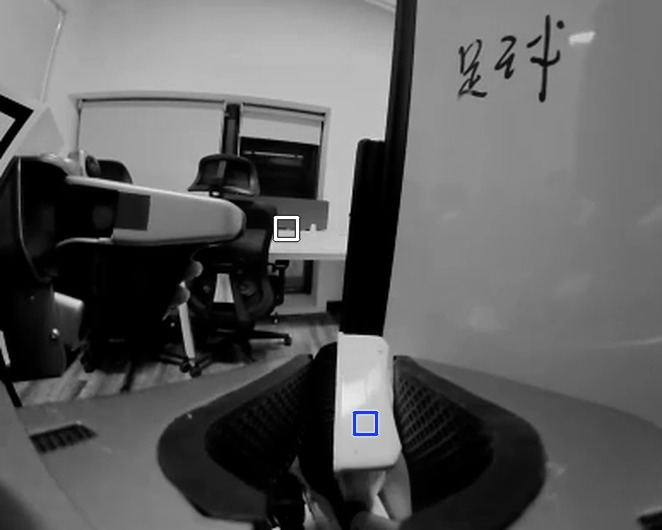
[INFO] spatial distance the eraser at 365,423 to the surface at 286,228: 1.96 m
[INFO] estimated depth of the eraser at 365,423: 0.09 m
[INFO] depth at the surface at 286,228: 1.99 m
